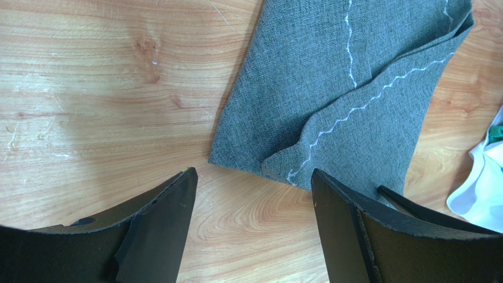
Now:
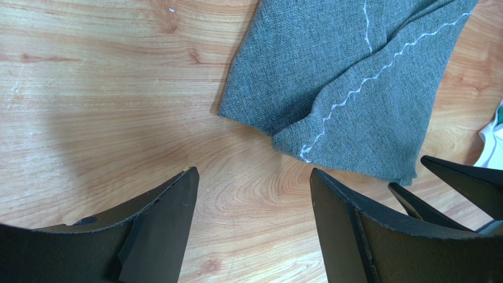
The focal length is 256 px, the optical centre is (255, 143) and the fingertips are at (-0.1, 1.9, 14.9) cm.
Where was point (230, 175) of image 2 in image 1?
[211, 206]
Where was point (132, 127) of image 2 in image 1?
[118, 169]
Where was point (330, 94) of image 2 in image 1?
[318, 122]
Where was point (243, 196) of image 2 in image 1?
[224, 225]
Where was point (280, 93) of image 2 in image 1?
[266, 135]
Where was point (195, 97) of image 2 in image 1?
[179, 139]
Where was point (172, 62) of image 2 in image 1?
[155, 109]
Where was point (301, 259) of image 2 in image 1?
[283, 280]
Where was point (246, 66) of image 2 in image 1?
[233, 117]
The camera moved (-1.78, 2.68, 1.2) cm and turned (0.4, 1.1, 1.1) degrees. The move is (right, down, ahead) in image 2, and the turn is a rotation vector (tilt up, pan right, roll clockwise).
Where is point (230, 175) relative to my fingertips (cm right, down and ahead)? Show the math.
In image 1: (211, 206)
Lens distortion: small
Corrected for the turn = (211, 206) rotated by (-0.4, -1.1, -1.1) degrees = (207, 209)
Shift in y = 209 - 175 = 34 px
Pixels from centre = 209 - 143 = 66 px
Depth = (focal length · move down - pixels from centre · move ahead) / shift = (256 · 2.68 - 66 · 1.2) / 34 = (686.08 - 79.2) / 34 = 606.88 / 34 = 17.8 cm
Right of the camera = (x - centre x) · depth / focal length = (230 - 255) · 17.8 / 256 = -1.7 cm
Down from the camera = (y - centre y) · depth / focal length = (175 - 143) · 17.8 / 256 = 2.2 cm
Offset = (right, down, depth) - fingertips = (-1.7, 2.2, 17.8) - (-0.1, 1.9, 14.9) = (-1.6, 0.3, 2.9) cm
Between the fingers? no
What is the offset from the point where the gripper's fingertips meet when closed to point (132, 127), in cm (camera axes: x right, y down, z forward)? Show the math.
In image 1: (118, 169)
Lens distortion: small
Corrected for the turn = (118, 169) rotated by (-0.4, -1.1, -1.1) degrees = (112, 174)
Shift in y = 174 - 127 = 47 px
Pixels from centre = 174 - 143 = 31 px
Depth = (focal length · move down - pixels from centre · move ahead) / shift = (256 · 2.68 - 31 · 1.2) / 47 = (686.08 - 37.2) / 47 = 648.88 / 47 = 13.8 cm
Right of the camera = (x - centre x) · depth / focal length = (132 - 255) · 13.8 / 256 = -6.6 cm
Down from the camera = (y - centre y) · depth / focal length = (127 - 143) · 13.8 / 256 = -0.9 cm
Offset = (right, down, depth) - fingertips = (-6.6, -0.9, 13.8) - (-0.1, 1.9, 14.9) = (-6.5, -2.8, -1.1) cm
Between the fingers? no
